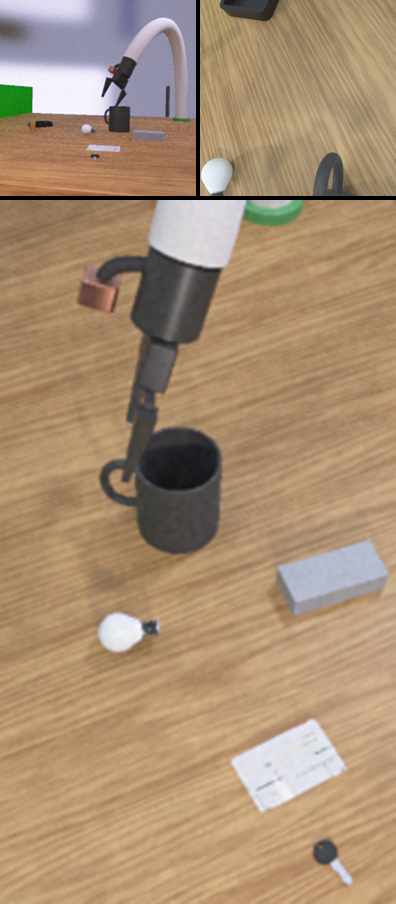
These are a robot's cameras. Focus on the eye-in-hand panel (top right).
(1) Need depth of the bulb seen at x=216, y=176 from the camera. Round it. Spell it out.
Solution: twenty-five centimetres
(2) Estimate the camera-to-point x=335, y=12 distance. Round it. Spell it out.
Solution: twenty-eight centimetres
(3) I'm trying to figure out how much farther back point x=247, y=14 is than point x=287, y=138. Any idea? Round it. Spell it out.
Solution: seven centimetres
